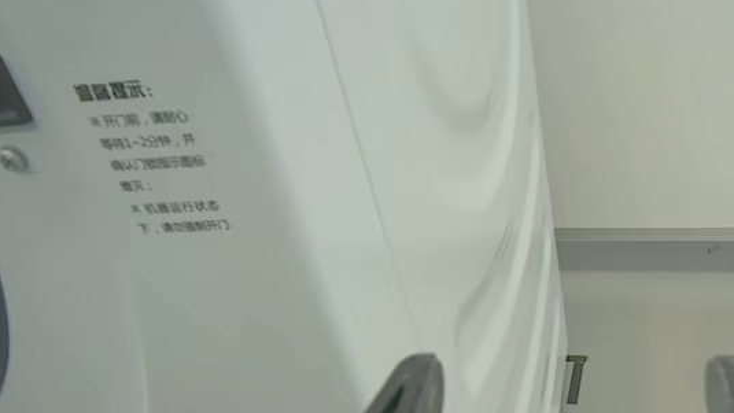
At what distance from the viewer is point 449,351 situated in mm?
306

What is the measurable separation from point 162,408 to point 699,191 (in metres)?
0.649

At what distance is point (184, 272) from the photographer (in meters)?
0.217

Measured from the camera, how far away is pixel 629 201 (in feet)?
2.482

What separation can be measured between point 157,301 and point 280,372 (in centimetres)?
4.3

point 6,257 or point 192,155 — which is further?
point 6,257

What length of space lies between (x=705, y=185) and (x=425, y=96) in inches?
21.41

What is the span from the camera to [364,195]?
0.762ft

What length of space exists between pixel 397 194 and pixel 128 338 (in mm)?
102

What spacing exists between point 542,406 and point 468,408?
0.776ft

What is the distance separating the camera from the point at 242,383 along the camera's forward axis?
23.5 centimetres

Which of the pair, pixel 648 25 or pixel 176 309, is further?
pixel 648 25

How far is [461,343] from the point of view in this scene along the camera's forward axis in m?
0.323

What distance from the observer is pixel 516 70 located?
1.592ft

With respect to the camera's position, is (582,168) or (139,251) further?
(582,168)

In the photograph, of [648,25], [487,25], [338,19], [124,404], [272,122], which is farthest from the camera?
[648,25]

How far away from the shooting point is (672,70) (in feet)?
2.179

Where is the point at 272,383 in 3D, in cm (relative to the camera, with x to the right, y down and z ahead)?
(-3.1, 5.9, 23.2)

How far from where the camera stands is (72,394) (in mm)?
292

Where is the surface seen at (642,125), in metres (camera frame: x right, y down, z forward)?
(0.293, -0.092, 0.704)

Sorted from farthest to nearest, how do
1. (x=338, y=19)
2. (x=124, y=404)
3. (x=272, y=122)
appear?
1. (x=124, y=404)
2. (x=338, y=19)
3. (x=272, y=122)

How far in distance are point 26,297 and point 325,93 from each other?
137 mm

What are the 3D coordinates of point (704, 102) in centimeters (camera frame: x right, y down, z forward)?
(34.6, -11.5, 66.7)
